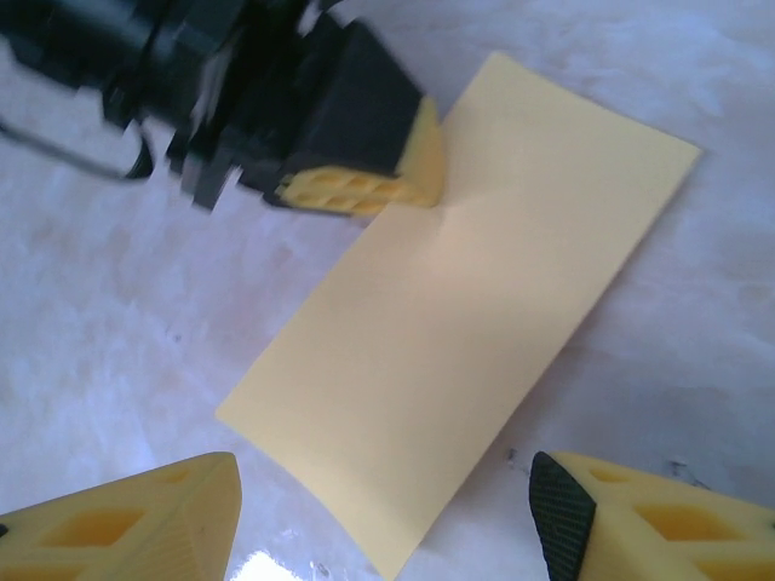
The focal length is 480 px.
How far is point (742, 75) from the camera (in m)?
0.194
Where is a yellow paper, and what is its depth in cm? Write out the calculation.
Pixel: (383, 392)
Endpoints: (310, 490), (591, 103)
Size in the image = √((591 − 310)² + (490 − 103)²) = 478 px
Real size ≈ 20.9 cm
Distance = focal length × real size / size in the image = 480 × 20.9 / 478 = 21.0 cm
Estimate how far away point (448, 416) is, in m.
0.187
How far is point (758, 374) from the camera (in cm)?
15.6
